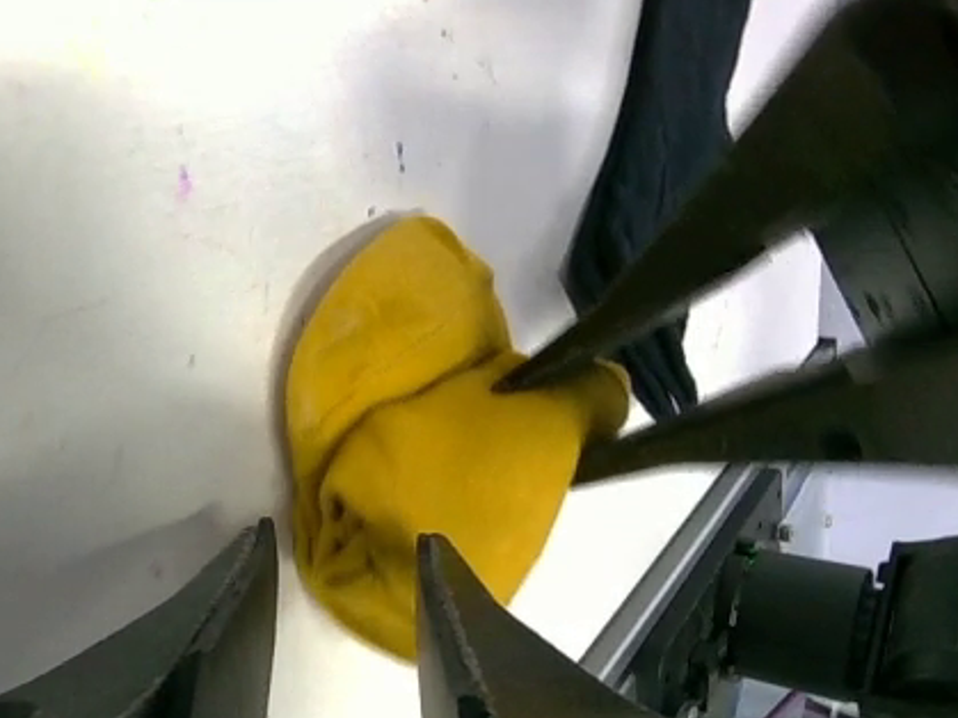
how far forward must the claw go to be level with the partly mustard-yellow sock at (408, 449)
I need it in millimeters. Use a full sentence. The forward distance from the fingertips along the gripper's axis to the partly mustard-yellow sock at (408, 449) is 28 millimeters.
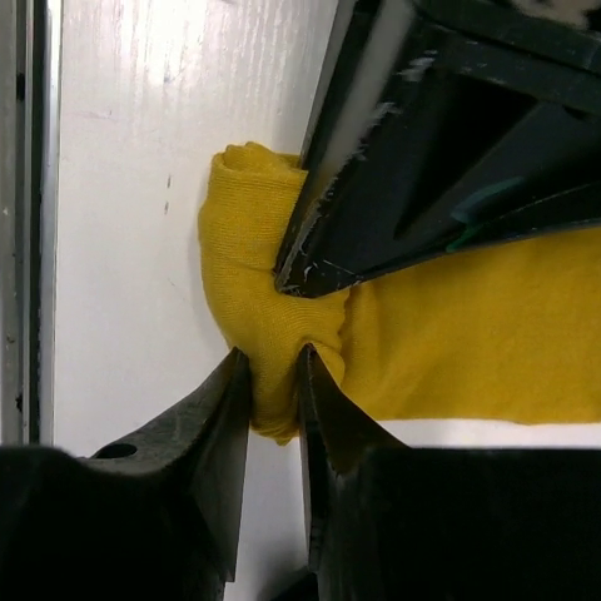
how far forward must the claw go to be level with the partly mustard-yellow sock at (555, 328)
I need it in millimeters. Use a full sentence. The forward distance from the fingertips along the gripper's axis to the partly mustard-yellow sock at (555, 328) is 17 millimeters.
